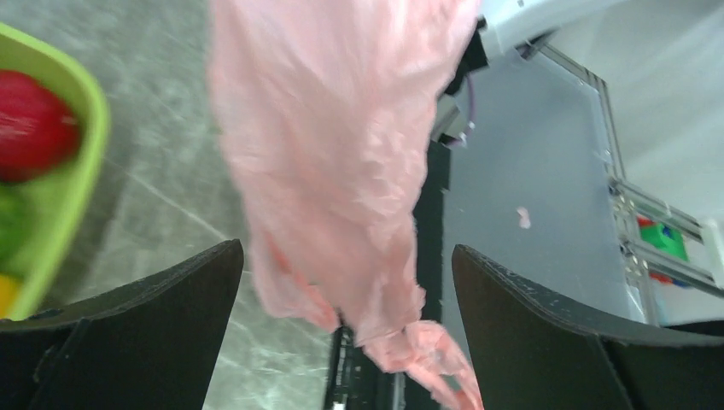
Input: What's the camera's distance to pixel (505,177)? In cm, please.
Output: roughly 55.3 cm
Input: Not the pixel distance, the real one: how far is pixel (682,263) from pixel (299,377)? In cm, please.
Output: roughly 73.9 cm
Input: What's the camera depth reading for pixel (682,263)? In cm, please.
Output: roughly 67.5 cm
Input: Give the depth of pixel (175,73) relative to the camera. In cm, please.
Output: roughly 37.2 cm
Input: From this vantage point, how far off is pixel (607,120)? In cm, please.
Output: roughly 78.6 cm
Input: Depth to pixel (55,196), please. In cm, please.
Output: roughly 28.5 cm
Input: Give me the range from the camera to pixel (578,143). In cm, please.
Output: roughly 69.4 cm
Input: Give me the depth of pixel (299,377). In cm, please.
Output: roughly 32.9 cm
